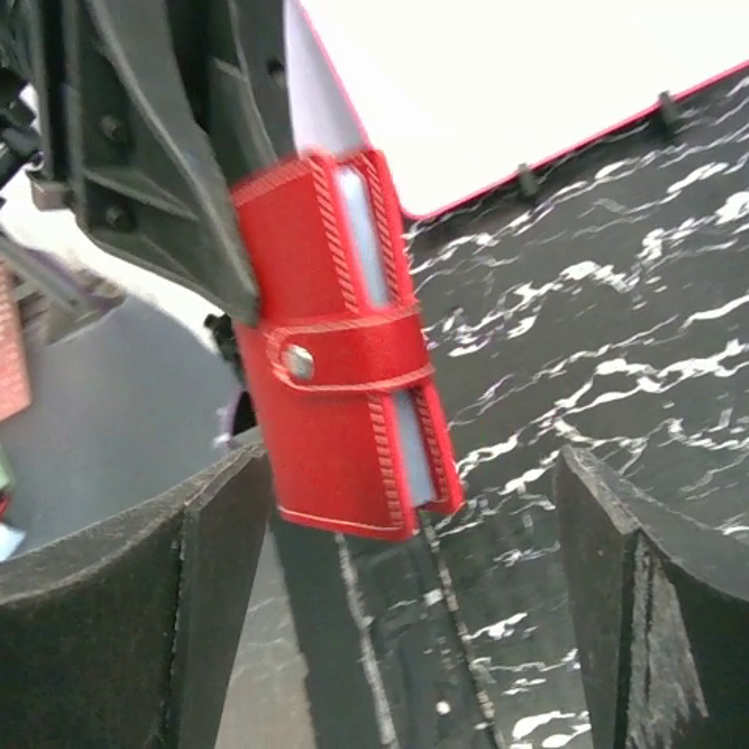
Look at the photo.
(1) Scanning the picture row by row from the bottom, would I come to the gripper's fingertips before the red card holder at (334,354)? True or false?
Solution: true
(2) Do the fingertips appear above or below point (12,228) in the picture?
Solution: below
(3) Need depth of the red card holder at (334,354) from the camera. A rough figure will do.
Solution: 18 cm
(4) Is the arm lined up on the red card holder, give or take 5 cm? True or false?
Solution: true
